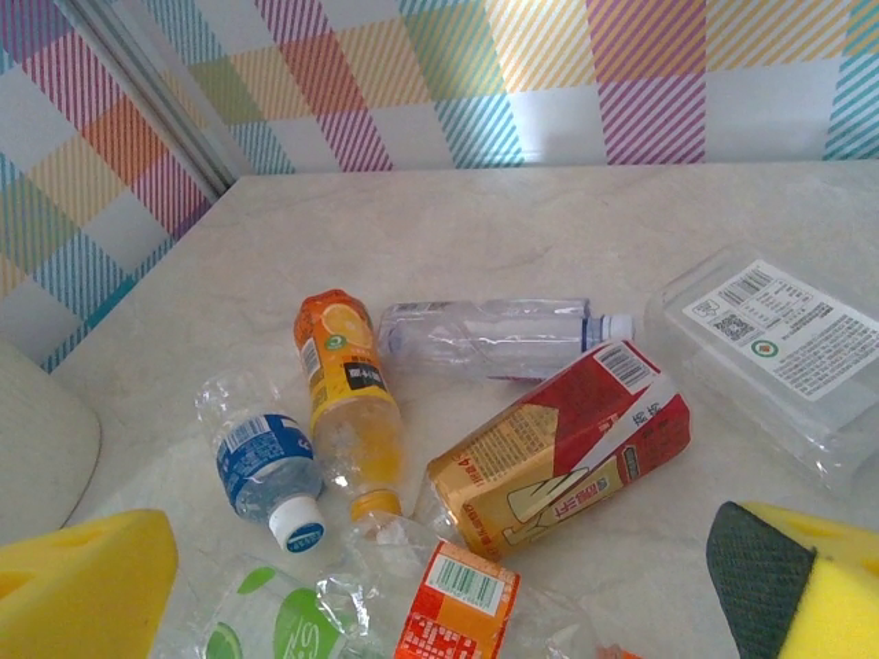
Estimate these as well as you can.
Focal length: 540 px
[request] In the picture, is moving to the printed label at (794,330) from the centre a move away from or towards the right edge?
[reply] towards
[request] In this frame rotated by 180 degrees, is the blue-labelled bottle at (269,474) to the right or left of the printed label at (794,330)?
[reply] right
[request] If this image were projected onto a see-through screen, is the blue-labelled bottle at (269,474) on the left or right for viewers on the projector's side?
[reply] left
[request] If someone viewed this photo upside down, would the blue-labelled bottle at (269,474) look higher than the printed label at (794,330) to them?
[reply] yes
